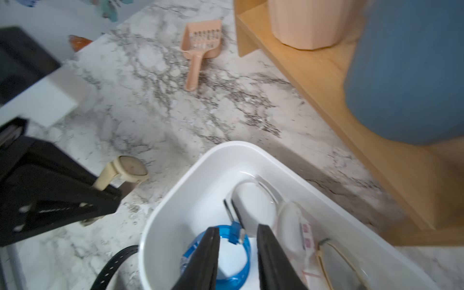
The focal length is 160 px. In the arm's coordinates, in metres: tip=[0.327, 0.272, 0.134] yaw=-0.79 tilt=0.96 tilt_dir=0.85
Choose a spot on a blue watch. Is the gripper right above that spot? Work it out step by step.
Blue watch: at (247, 250)
Where the gripper would land: (241, 236)
Gap right in the picture ≈ 0.005 m
Gap up in the picture ≈ -0.012 m
Picture right, in the arm's axes = (cos(yaw), sin(yaw)) = (cos(-0.79), sin(-0.79)) = (0.704, -0.710)
Picture up, in the arm's axes = (-sin(yaw), cos(yaw)) = (0.710, 0.704)
Move = gap right × picture right + gap up × picture up = 0.005 × (0.704, -0.710) + (-0.012) × (0.710, 0.704) = (-0.005, -0.012) m
New position = tip + move = (0.327, 0.272) + (-0.005, -0.012) = (0.322, 0.260) m
Distance to move = √((-0.005)² + (-0.012)²) = 0.013 m
Lined up (within 0.02 m)? 0.013 < 0.02, so yes
